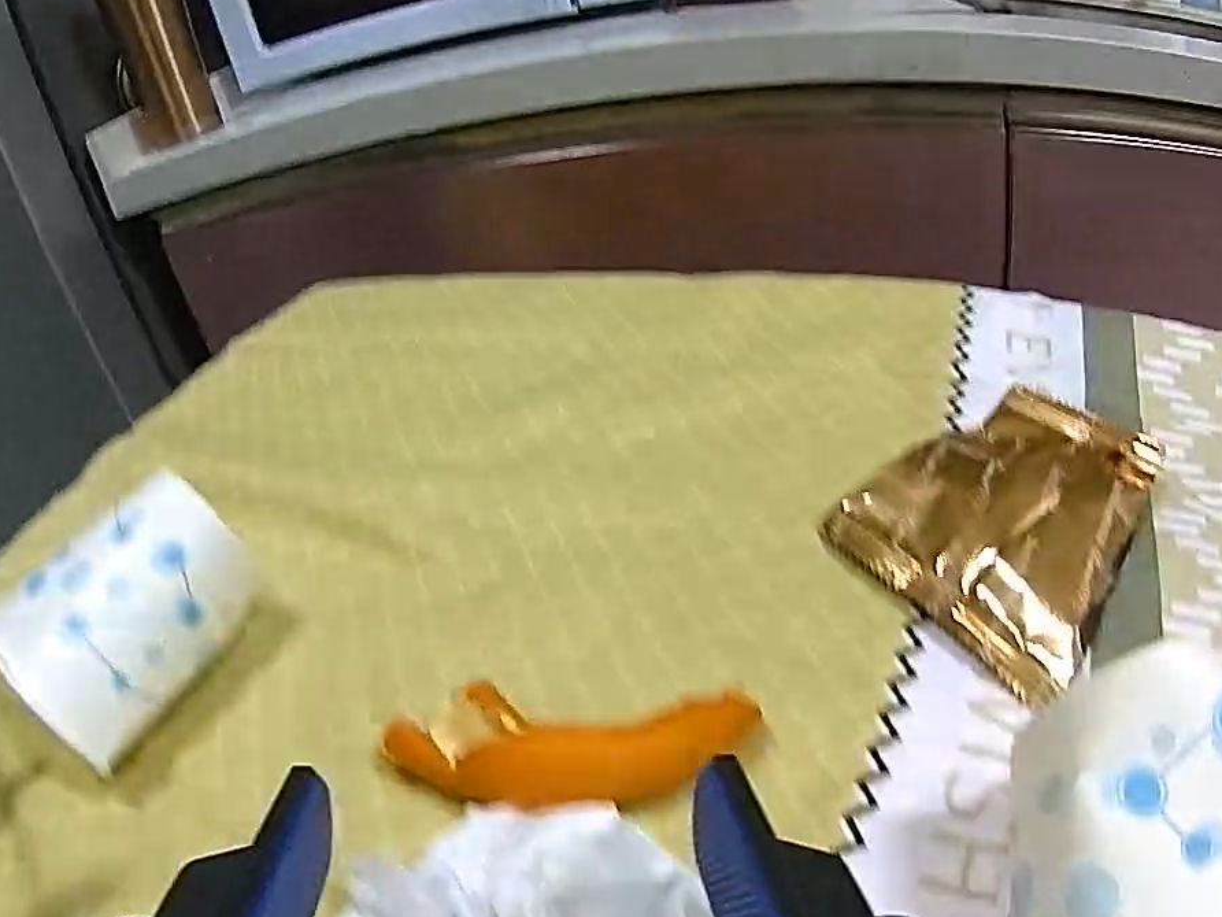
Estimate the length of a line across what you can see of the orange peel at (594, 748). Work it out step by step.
Real span ≈ 8.3 cm
Edges: (380, 742), (734, 753)
Span in pixels = √((734 - 380)² + (753 - 742)²) = 354 px
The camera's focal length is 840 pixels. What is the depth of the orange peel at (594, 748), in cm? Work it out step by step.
Depth = focal length · real span / span in pixels = 840 · 8.3 / 354 = 19.7 cm
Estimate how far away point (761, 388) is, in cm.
29.0
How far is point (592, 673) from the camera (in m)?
0.215
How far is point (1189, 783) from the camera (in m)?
0.105
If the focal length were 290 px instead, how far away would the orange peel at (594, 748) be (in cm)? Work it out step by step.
Depth = focal length · real span / span in pixels = 290 · 8.3 / 354 = 6.8 cm
